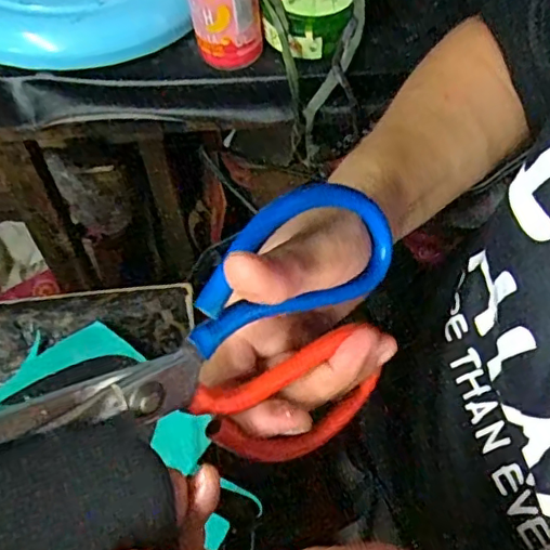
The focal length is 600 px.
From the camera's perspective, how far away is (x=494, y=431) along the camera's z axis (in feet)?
0.97

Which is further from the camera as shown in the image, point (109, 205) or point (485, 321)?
point (109, 205)

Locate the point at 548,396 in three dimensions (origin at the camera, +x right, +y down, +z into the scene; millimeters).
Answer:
(112, 50, 240)

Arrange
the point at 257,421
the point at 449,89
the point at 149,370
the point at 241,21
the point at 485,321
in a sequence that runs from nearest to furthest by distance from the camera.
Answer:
the point at 149,370
the point at 257,421
the point at 485,321
the point at 449,89
the point at 241,21

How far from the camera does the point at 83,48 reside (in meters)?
0.56

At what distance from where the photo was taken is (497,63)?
0.35 m

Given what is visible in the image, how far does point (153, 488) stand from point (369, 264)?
0.394 ft

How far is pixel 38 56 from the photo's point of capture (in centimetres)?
56.3

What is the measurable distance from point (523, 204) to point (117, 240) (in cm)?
85.6

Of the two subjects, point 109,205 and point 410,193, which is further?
point 109,205

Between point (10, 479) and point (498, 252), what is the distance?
0.680 ft

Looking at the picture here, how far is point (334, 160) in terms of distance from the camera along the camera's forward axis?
64.3 cm

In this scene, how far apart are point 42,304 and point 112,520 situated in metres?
0.19

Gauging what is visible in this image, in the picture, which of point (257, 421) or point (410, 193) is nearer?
point (257, 421)

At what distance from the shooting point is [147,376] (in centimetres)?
20.5

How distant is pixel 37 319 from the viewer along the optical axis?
1.137ft

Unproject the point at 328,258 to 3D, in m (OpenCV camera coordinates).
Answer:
(0.021, -0.007, 0.231)

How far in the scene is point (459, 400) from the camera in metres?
0.31

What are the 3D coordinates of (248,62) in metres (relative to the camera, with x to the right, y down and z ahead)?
(-0.025, -0.204, 0.579)

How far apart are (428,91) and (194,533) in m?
0.26

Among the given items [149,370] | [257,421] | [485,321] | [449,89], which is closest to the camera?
[149,370]

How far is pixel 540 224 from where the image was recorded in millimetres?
242

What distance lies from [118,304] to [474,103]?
0.23 m
